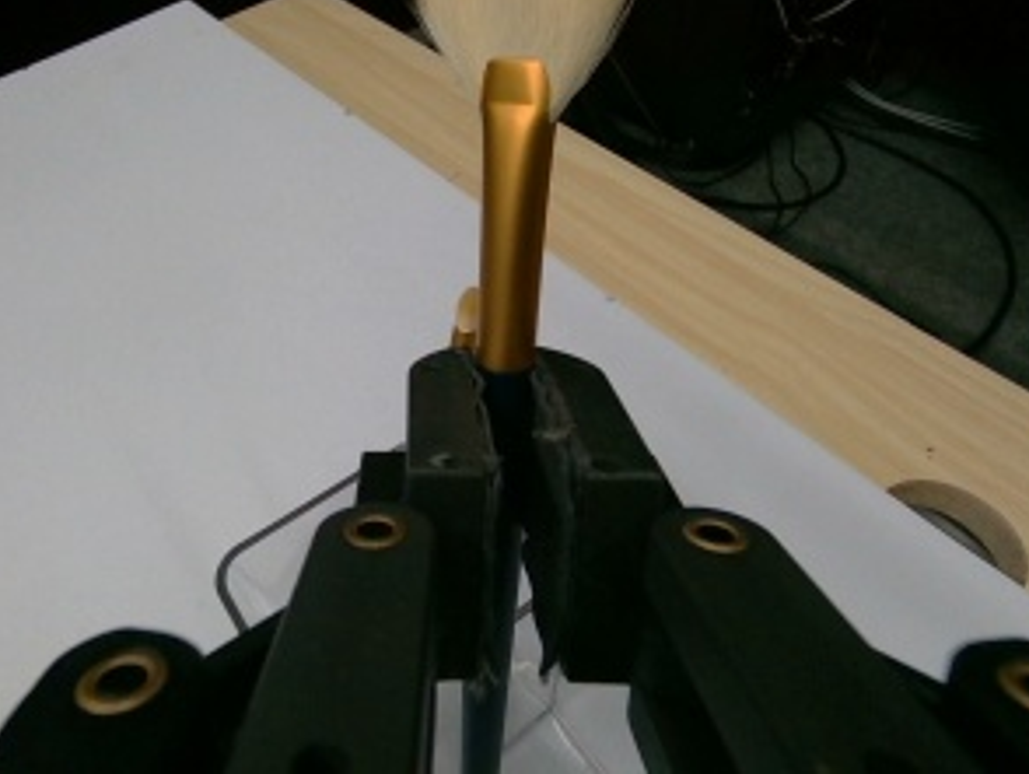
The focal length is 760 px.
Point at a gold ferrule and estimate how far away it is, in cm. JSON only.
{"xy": [512, 92], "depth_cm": 8.3}
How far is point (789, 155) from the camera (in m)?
1.418
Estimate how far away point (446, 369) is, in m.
0.100
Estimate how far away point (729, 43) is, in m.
1.215
